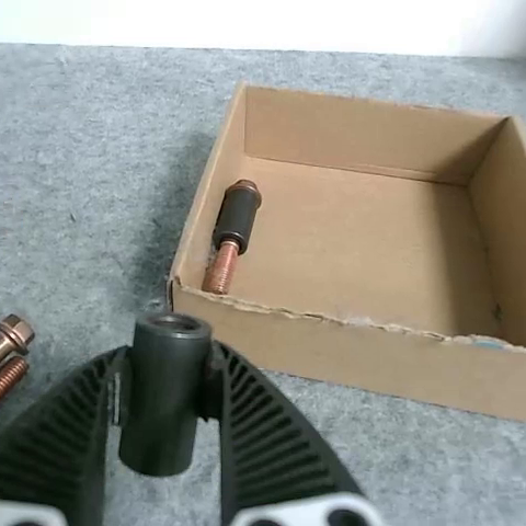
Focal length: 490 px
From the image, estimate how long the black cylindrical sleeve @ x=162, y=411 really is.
Physically, the black cylindrical sleeve @ x=162, y=411 is about 37mm in length.

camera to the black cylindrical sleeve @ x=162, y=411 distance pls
The black cylindrical sleeve @ x=162, y=411 is at a depth of 109mm.

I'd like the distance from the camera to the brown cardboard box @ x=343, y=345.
The brown cardboard box @ x=343, y=345 appears at a camera distance of 185mm.

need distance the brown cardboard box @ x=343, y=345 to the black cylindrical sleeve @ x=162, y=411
From the brown cardboard box @ x=343, y=345 to the black cylindrical sleeve @ x=162, y=411 it is 99mm.

